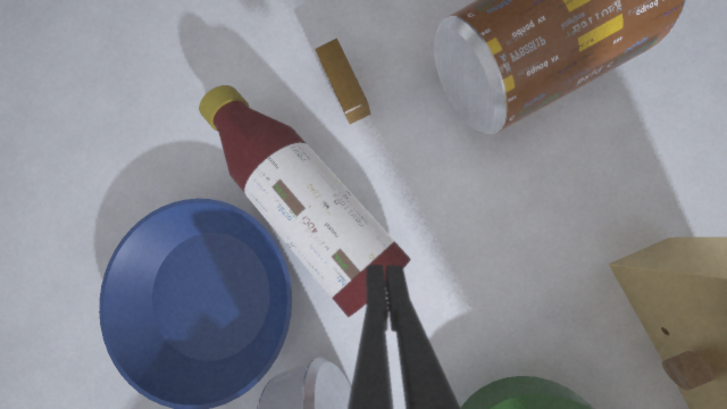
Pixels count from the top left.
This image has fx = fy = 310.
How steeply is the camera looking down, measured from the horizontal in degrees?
81°.
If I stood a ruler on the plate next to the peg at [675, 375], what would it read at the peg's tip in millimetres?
13 millimetres.
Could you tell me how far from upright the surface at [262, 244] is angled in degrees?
46°.
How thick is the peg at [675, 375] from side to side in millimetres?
15 millimetres.
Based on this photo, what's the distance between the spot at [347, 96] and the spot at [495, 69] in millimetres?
97 millimetres.
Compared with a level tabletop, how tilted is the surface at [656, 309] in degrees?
90°.
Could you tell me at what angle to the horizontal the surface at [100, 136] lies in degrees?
0°.
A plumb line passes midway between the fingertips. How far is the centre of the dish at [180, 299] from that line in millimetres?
134 millimetres.
